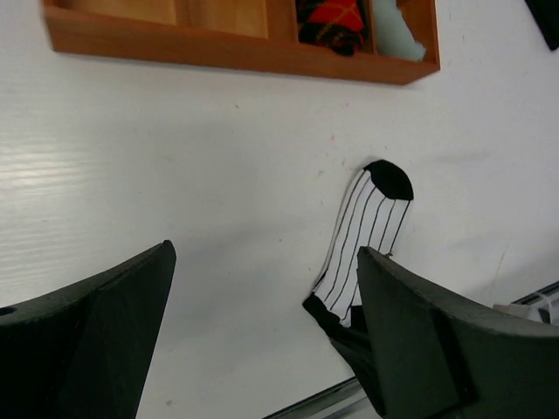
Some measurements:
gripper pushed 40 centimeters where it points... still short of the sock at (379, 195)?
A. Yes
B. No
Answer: B
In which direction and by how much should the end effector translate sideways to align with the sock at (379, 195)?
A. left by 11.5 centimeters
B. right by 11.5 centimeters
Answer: B
